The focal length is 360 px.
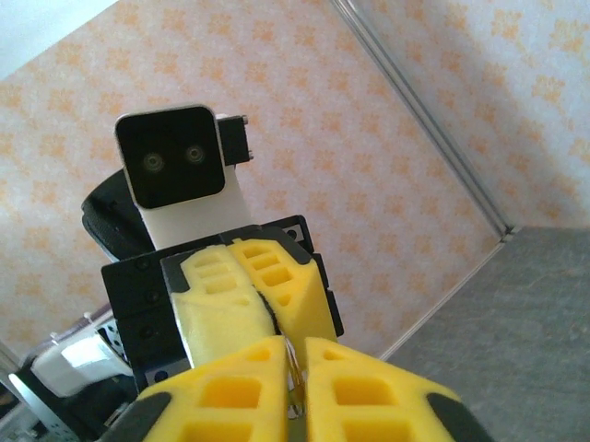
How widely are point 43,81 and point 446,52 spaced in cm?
79.5

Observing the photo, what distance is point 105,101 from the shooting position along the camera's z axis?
0.734m

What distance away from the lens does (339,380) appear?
7.0cm

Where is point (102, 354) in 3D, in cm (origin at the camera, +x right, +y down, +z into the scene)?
(-17.5, 12.2, 31.9)

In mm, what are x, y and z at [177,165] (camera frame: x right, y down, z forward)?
(-55, -24, 162)

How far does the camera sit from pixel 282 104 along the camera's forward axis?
80.2cm

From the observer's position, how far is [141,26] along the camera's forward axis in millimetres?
742

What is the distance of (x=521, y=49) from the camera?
565 mm

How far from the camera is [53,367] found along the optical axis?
0.378 meters

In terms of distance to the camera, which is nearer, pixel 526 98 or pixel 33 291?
pixel 526 98

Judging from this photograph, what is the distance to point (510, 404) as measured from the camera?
1.629 feet

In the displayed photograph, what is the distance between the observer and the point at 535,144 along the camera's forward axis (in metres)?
0.667

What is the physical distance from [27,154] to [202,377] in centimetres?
84.2

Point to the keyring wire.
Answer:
(295, 371)

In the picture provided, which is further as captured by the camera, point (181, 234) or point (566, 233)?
point (566, 233)

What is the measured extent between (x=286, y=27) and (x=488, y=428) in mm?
829

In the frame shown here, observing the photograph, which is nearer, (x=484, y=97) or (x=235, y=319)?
(x=235, y=319)

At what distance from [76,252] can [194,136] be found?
0.712 meters
